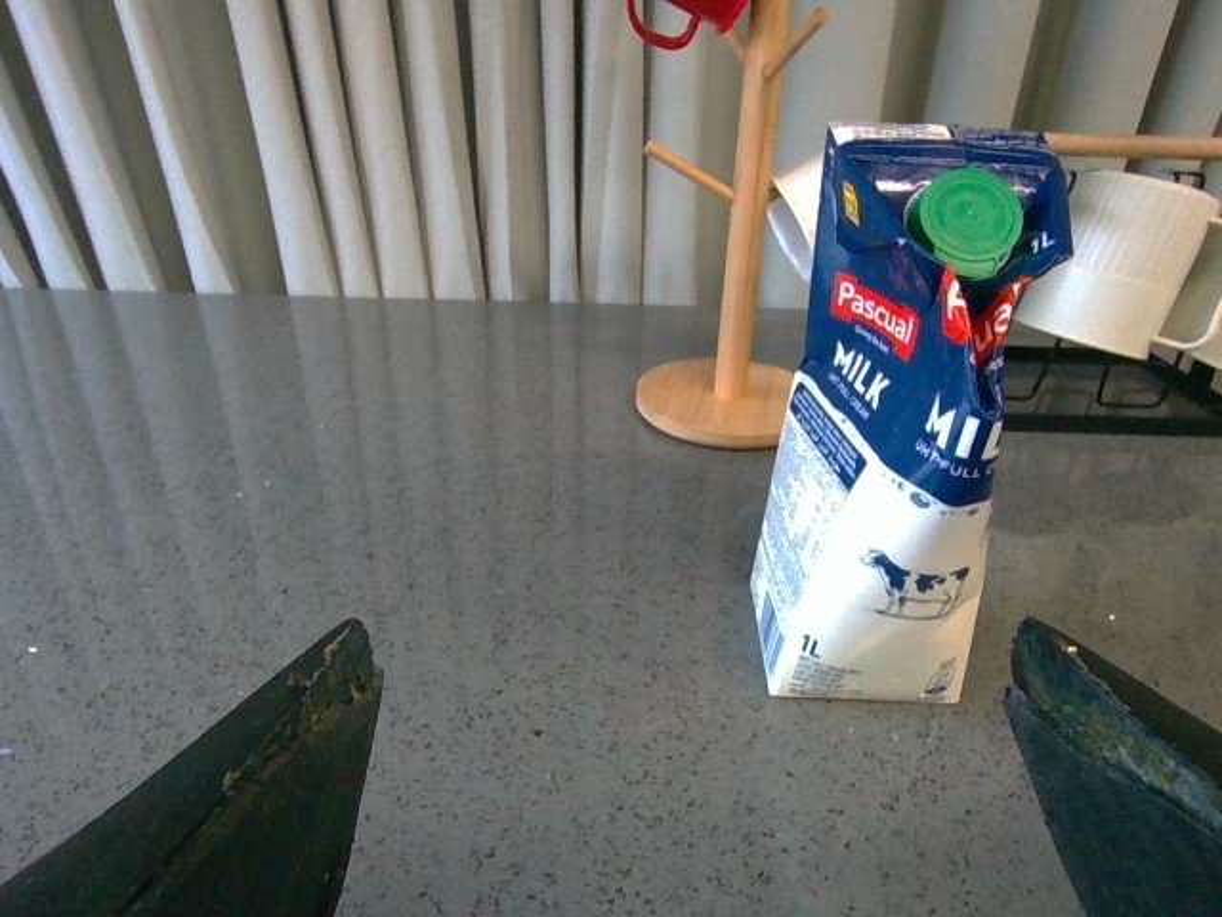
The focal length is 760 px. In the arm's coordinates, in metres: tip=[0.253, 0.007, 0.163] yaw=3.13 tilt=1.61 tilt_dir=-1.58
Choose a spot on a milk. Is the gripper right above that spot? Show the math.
Milk: at (888, 442)
Where the gripper would land: below the picture
Gap right in the picture ≈ 0.078 m
Gap up in the picture ≈ 0.133 m
Picture right, in the arm's axes = (cos(yaw), sin(yaw)) = (cos(3.13), sin(3.13)) = (-1.000, 0.012)
Picture up, in the arm's axes = (-sin(yaw), cos(yaw)) = (-0.012, -1.000)
Move = gap right × picture right + gap up × picture up = 0.078 × (-1.000, 0.012) + 0.133 × (-0.012, -1.000) = (-0.080, -0.132) m
New position = tip + move = (0.253, 0.007) + (-0.080, -0.132) = (0.173, -0.125) m
Length of the move = √((-0.080)² + (-0.132)²) = 0.154 m
Lined up (within 0.02 m)? 0.154 ≥ 0.02, so no
